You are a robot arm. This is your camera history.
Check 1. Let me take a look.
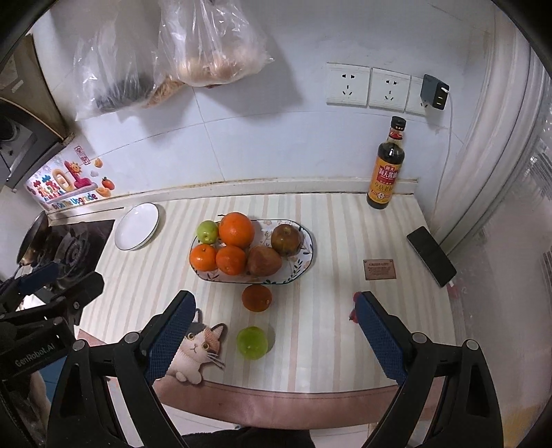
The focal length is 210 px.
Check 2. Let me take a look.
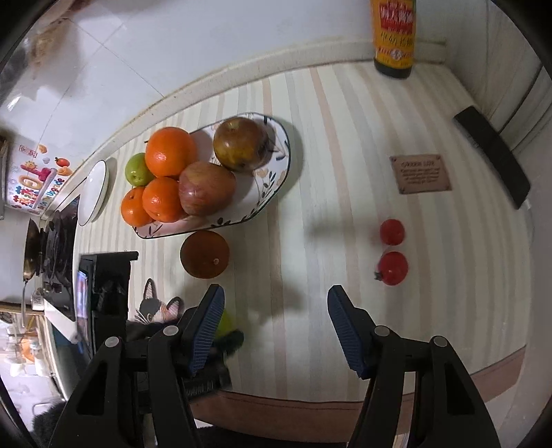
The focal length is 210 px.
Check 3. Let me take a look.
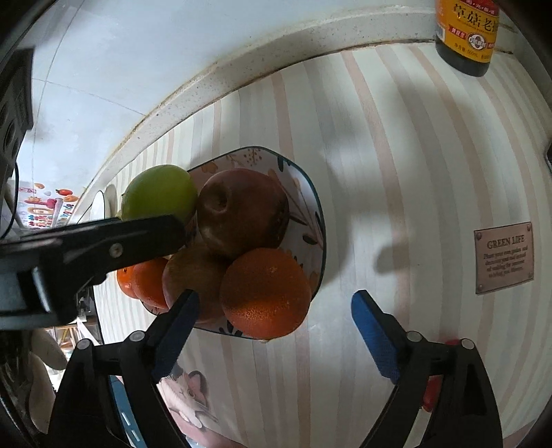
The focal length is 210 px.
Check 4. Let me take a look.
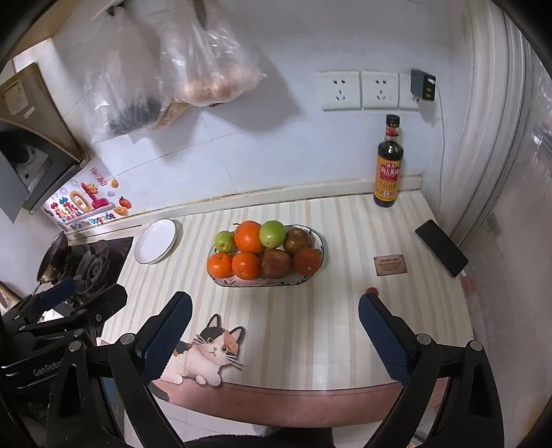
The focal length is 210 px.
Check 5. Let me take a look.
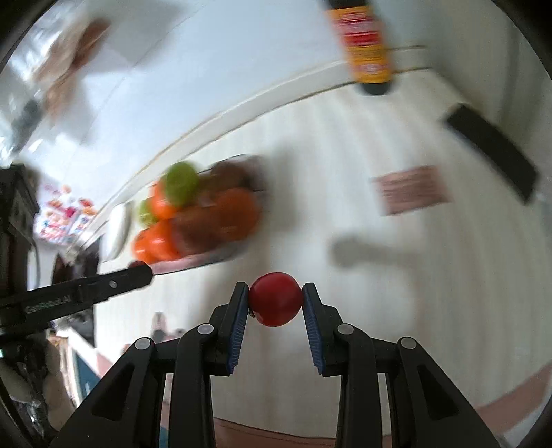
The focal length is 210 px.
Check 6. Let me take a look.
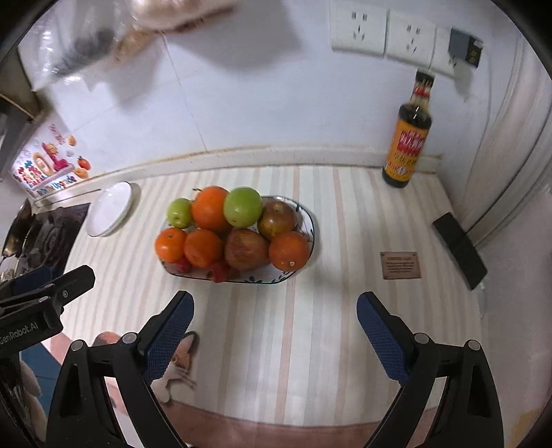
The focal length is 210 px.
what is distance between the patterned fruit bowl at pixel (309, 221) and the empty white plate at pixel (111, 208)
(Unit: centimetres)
about 50.7 cm
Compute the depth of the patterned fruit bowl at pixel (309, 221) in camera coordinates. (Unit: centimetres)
about 33.3 cm
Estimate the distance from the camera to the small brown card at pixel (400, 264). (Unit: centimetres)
about 30.4 cm
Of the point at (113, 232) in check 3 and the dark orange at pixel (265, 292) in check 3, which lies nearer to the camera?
the point at (113, 232) in check 3
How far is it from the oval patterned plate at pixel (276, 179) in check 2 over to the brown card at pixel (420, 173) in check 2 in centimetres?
about 16.7 cm
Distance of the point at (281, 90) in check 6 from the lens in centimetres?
about 30.3 cm
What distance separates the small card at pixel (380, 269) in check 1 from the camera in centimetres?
about 41.7 cm
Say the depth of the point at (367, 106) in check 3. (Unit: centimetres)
about 14.5 cm
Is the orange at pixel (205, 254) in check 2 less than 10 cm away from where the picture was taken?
no
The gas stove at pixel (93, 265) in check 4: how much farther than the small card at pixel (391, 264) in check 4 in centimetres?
about 20.0 cm
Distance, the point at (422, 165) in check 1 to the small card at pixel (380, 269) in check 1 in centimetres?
about 30.9 cm
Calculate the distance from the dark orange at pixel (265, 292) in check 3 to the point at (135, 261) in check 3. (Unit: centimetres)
about 6.1 cm
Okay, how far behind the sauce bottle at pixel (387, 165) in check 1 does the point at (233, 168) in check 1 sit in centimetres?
about 12.5 cm
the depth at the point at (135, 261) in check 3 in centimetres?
about 7.2 cm
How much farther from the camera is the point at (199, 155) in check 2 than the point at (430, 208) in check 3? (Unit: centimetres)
16.2 cm
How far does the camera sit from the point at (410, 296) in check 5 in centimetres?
about 16.0 cm
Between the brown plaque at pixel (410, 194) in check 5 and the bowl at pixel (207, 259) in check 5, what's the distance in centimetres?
about 24.5 cm
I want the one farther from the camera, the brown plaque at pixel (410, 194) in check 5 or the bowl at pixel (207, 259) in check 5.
the bowl
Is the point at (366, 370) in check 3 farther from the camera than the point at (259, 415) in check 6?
no
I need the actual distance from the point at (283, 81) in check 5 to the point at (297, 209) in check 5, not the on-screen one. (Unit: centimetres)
about 22.7 cm
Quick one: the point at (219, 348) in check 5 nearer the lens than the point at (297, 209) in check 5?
yes
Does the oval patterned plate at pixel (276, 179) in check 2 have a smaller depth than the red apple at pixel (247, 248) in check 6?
yes
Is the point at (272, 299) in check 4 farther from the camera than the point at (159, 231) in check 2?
yes
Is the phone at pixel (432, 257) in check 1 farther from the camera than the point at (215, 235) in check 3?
yes
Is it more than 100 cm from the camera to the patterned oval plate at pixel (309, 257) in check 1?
no
